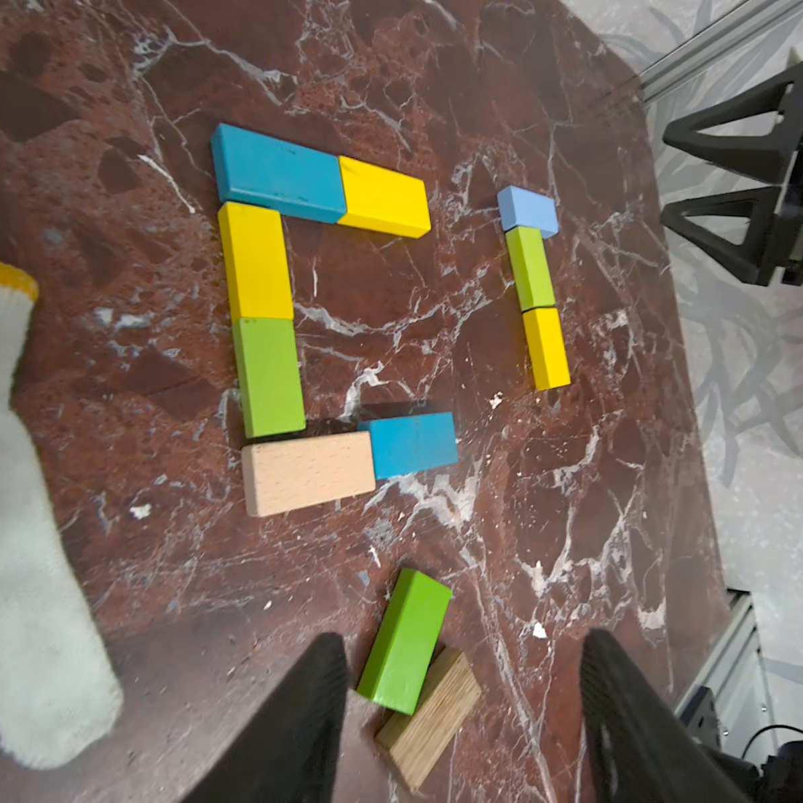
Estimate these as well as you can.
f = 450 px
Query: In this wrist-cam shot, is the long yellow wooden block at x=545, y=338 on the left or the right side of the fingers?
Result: right
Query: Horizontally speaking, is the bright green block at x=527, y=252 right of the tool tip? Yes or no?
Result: yes
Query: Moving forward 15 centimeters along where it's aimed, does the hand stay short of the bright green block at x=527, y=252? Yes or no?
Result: yes
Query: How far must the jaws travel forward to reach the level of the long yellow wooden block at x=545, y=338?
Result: 27.9 centimeters
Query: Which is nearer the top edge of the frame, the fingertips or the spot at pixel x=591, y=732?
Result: the fingertips
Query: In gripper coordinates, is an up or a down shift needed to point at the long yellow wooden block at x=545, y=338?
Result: down
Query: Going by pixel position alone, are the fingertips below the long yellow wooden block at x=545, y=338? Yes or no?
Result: yes
